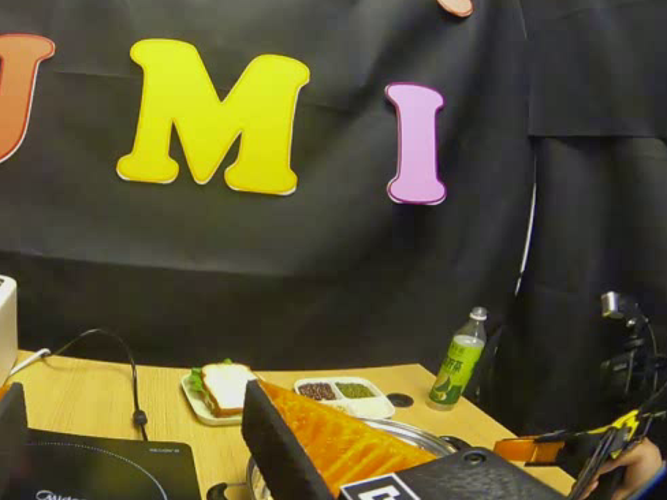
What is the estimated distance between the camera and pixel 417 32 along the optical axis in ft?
2.991

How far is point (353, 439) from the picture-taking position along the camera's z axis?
12.0cm

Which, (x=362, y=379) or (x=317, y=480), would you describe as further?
(x=362, y=379)

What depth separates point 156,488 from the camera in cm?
32.9

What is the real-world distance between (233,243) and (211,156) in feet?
0.606

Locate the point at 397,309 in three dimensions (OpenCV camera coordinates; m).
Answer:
(0.145, 0.144, 0.947)

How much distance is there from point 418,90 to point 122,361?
2.856 feet

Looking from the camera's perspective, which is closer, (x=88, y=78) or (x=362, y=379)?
(x=88, y=78)

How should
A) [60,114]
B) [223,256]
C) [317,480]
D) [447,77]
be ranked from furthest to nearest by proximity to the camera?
[447,77]
[223,256]
[60,114]
[317,480]

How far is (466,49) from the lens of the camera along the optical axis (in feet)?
3.204

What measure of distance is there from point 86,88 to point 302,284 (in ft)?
1.909

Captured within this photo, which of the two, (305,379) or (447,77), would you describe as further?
(447,77)

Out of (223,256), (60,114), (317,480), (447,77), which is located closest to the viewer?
(317,480)

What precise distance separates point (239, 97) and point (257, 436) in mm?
729

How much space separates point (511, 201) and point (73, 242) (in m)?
1.006

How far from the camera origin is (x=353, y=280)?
0.899 meters

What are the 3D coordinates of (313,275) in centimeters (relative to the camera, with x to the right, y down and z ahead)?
(-3.8, 5.6, 86.4)

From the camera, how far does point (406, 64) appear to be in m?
0.901

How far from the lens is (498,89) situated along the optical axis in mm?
1020

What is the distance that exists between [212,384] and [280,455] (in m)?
0.541

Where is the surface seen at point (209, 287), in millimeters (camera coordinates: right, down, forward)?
(-223, 80, 777)

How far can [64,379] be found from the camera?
0.547m

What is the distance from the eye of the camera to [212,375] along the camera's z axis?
2.084ft
